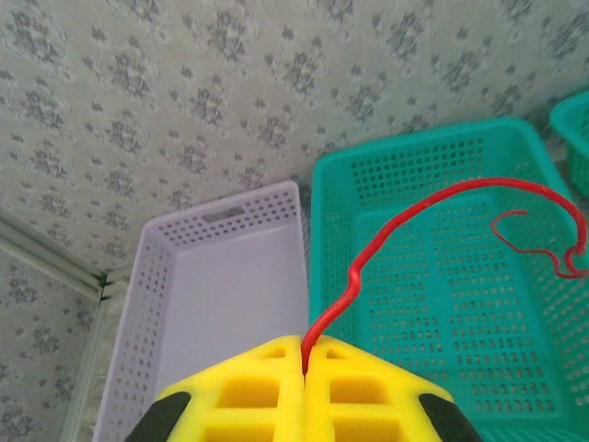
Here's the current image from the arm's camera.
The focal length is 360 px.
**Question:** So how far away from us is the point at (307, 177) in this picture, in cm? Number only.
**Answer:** 52.8

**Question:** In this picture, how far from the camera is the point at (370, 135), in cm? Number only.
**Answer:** 47.7

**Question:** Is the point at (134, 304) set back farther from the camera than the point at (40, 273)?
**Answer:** no

